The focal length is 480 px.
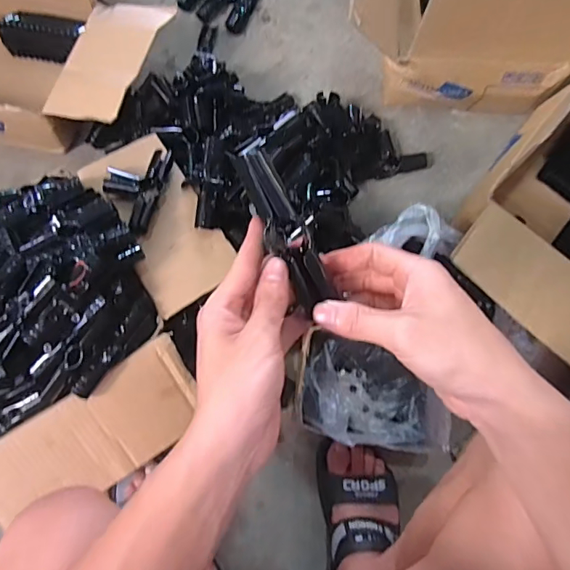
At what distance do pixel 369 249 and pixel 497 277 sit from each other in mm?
384

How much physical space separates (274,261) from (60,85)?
1.917ft

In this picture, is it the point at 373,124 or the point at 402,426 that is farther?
the point at 373,124

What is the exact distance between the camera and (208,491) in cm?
29.6

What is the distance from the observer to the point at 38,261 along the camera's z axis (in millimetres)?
575

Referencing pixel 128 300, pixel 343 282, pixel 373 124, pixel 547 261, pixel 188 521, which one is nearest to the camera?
pixel 188 521

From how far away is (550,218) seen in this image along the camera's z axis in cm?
86.2

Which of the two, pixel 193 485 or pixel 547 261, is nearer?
pixel 193 485

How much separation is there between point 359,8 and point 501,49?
24.6cm

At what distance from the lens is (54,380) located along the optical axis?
59.8cm

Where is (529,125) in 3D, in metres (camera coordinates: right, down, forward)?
(0.386, -0.260, 0.787)

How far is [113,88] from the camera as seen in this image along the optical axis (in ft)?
2.258

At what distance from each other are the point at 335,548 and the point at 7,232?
0.605 meters

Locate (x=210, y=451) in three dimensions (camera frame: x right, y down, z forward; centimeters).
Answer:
(-4.6, 9.6, 29.7)

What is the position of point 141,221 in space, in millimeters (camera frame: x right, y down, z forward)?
(-203, -91, 654)

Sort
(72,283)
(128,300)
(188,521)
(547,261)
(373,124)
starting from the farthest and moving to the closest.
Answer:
1. (373,124)
2. (547,261)
3. (128,300)
4. (72,283)
5. (188,521)

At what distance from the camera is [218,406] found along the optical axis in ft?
0.983

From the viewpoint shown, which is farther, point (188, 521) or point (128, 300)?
point (128, 300)

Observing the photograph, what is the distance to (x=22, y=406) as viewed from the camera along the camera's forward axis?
61.3 centimetres

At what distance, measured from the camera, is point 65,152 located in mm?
817

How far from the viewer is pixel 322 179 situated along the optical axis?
829 millimetres

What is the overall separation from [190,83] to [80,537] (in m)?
0.664

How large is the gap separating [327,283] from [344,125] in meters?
0.539
